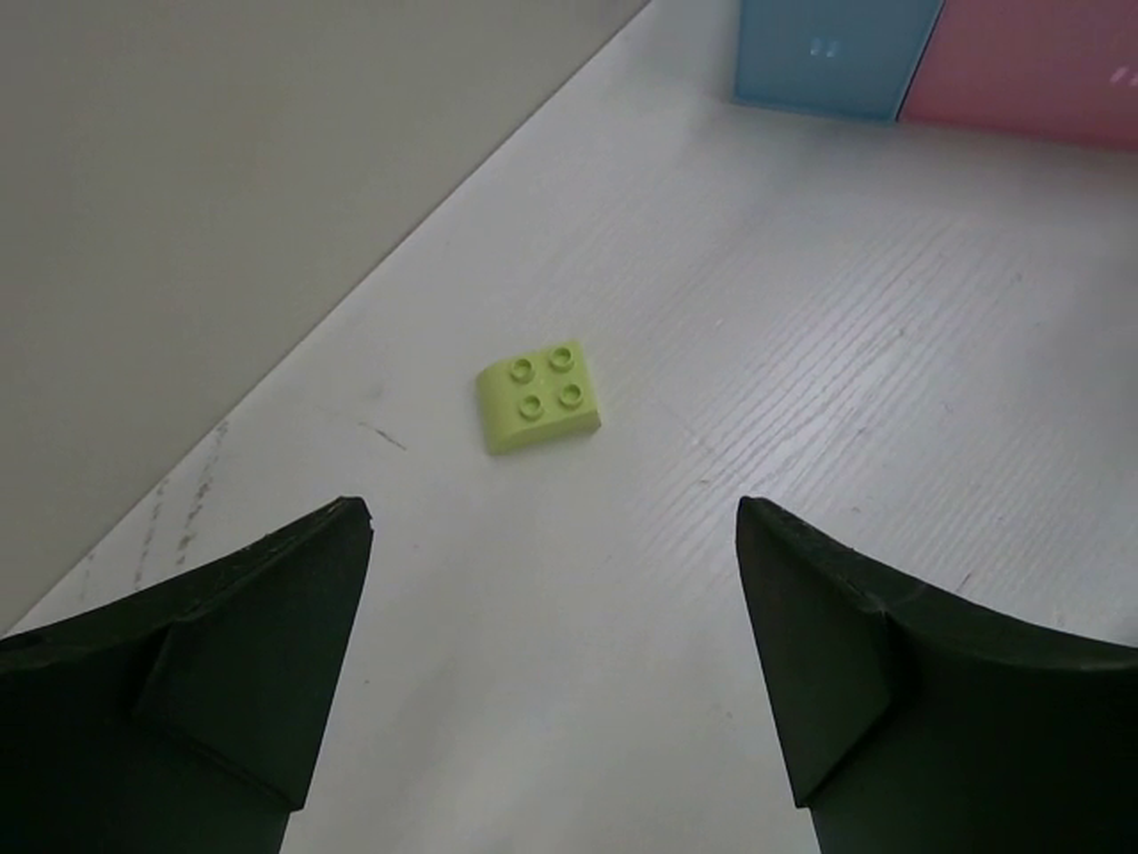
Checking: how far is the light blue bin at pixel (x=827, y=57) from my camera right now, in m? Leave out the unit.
0.287

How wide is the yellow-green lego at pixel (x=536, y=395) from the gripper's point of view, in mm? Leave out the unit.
46

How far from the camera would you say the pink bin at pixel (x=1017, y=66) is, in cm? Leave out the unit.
26.7

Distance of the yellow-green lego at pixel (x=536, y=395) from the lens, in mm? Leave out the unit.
268

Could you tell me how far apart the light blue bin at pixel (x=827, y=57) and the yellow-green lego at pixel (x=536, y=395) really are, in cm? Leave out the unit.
18.7

